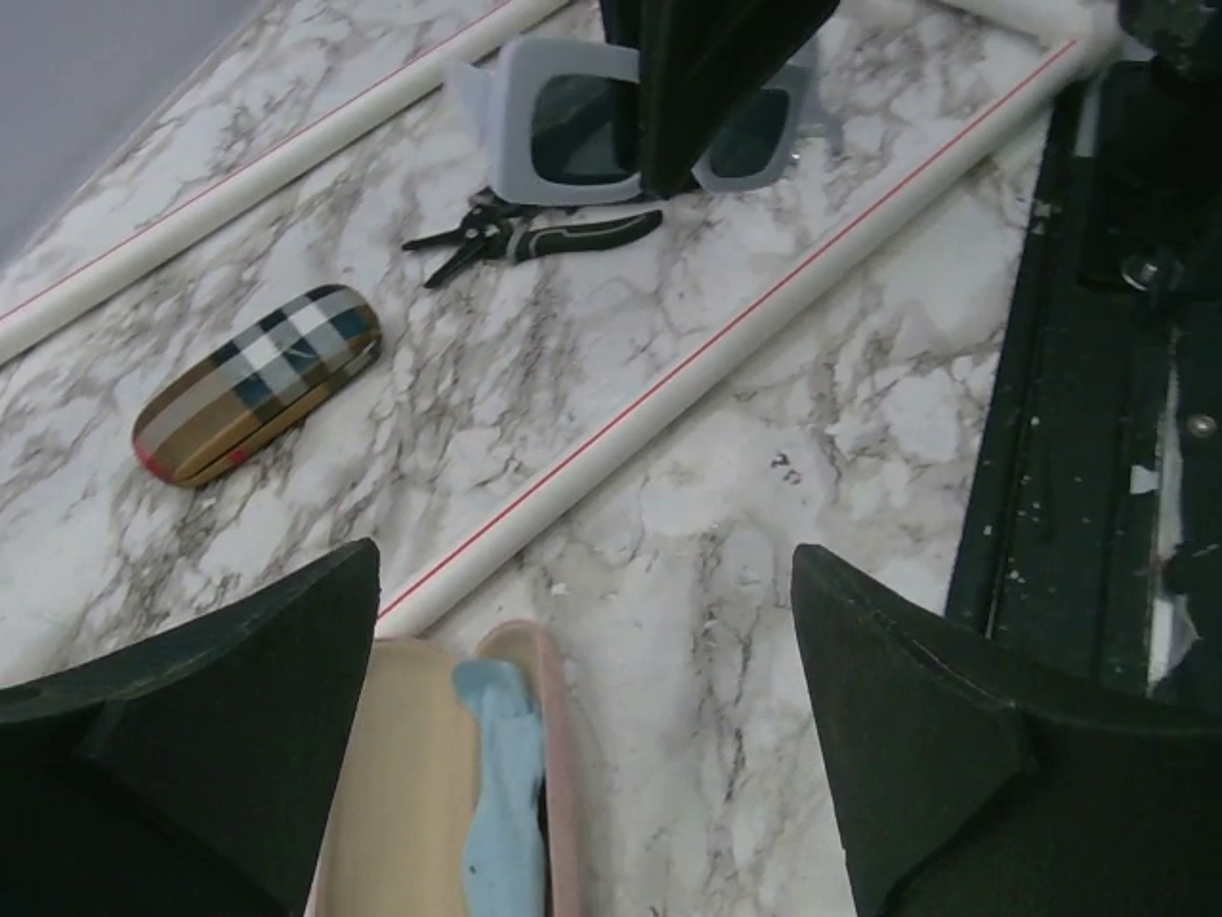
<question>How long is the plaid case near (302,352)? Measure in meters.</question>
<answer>0.16 m</answer>
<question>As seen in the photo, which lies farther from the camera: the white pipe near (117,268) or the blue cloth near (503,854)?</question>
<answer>the white pipe</answer>
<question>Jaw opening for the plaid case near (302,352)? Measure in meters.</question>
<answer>0.06 m</answer>
